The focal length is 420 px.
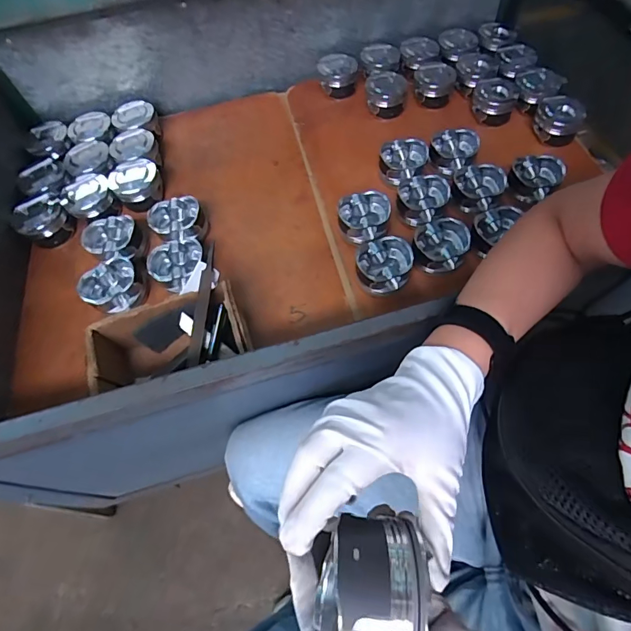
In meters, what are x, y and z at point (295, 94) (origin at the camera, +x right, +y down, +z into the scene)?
(-0.040, -0.459, 0.836)

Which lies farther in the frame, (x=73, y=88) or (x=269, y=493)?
(x=73, y=88)

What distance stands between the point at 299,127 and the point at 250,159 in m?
0.132

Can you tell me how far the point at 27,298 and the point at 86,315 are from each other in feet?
0.349

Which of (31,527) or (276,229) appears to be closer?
(276,229)

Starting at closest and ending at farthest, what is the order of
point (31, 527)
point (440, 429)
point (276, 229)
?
point (440, 429)
point (276, 229)
point (31, 527)

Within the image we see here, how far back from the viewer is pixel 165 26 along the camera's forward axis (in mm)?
738

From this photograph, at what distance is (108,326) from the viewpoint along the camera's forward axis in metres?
0.584

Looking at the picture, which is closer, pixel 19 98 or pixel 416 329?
pixel 416 329

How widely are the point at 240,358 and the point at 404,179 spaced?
0.451 meters

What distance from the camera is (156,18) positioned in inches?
28.54

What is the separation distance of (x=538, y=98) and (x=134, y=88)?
78.7 centimetres

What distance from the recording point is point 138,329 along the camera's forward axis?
59.6 centimetres

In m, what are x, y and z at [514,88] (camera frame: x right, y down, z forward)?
(0.390, -0.446, 0.764)

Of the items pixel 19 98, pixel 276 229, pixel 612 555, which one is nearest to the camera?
pixel 612 555

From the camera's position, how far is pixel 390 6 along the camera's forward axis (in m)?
0.777

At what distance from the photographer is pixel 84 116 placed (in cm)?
82.7

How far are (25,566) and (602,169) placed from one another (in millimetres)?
1432

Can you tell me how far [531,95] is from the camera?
0.754 m

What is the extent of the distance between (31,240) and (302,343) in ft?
1.973

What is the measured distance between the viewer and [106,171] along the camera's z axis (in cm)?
77.3

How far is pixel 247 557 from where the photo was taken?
3.150 feet

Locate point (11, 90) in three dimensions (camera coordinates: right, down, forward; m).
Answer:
(-0.562, -0.423, 0.781)
